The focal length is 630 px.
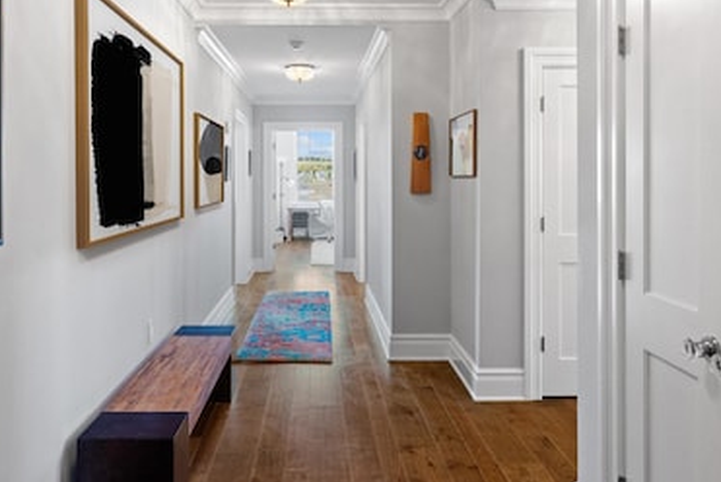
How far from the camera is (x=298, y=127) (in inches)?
353

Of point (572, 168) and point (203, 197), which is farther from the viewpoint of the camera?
point (203, 197)

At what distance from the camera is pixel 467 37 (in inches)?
158

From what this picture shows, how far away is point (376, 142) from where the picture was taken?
6.06 meters

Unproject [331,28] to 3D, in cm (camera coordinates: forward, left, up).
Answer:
(474, 23, 166)

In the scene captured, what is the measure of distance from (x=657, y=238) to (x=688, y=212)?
170mm

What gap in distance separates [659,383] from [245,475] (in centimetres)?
181

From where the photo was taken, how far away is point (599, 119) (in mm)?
2189

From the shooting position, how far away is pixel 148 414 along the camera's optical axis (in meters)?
2.48

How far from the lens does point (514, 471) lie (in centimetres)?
307

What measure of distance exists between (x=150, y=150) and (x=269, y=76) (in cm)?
420

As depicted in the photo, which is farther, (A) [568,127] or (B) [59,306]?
(A) [568,127]

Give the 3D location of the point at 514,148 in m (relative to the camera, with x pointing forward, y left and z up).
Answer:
(3.88, -0.94, 0.58)

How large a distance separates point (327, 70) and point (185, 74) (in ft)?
9.28

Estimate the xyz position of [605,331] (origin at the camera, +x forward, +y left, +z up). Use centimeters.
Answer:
(222, -82, -30)

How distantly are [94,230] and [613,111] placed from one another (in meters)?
1.92

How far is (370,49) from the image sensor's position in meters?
5.59

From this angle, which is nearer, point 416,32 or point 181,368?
point 181,368

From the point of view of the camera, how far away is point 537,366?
13.2ft

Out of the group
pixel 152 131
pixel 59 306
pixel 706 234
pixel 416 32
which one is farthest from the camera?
pixel 416 32

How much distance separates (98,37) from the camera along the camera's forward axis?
93.6 inches

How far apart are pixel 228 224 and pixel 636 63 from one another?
5.03m

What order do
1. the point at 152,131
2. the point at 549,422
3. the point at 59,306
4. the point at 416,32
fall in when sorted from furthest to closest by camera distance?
the point at 416,32 → the point at 549,422 → the point at 152,131 → the point at 59,306
